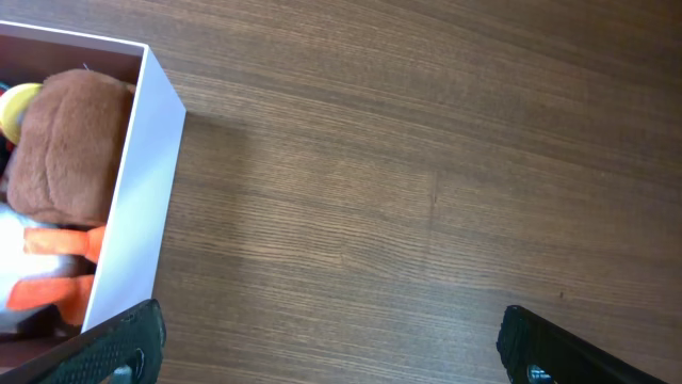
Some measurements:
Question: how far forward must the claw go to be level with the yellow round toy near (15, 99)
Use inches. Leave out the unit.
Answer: 6.6

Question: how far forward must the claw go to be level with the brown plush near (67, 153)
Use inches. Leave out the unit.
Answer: 4.7

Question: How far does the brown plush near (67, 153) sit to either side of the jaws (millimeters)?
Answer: left: 159

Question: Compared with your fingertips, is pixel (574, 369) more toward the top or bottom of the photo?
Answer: Bottom

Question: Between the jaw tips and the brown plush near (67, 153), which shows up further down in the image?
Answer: The jaw tips

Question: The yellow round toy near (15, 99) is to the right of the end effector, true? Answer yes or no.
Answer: No

